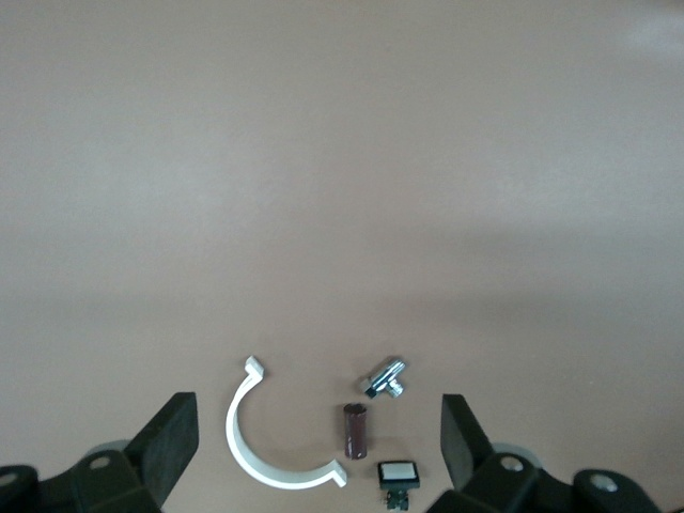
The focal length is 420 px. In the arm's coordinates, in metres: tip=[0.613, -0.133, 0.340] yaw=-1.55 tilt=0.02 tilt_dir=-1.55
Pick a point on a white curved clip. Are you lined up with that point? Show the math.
White curved clip: at (245, 456)
Spot straight below the gripper: (332, 287)
Error right in the image ≈ -0.113 m
Error up in the image ≈ -0.213 m
Image right, in the arm's axes = (cos(yaw), sin(yaw)) = (cos(-1.55), sin(-1.55)) = (0.021, -1.000)
Image up, in the arm's axes = (-sin(yaw), cos(yaw)) = (1.000, 0.021)
Move = error right × image right + error up × image up = -0.113 × (0.021, -1.000) + (-0.213) × (1.000, 0.021) = (-0.215, 0.109) m
Target = tip + move = (0.613, -0.133) + (-0.215, 0.109) = (0.398, -0.024) m
Length of the move = √((-0.215)² + 0.109²) = 0.241 m
Lined up (within 0.02 m)? 0.241 ≥ 0.02, so no
